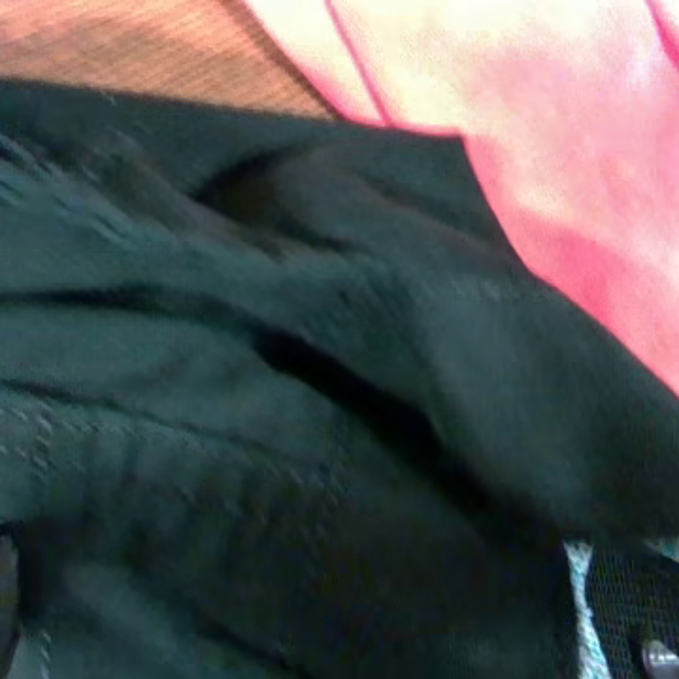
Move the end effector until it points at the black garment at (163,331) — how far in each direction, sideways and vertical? Left: 2.9 cm, up: 2.6 cm.
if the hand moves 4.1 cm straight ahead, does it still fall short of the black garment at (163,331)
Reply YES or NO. NO.
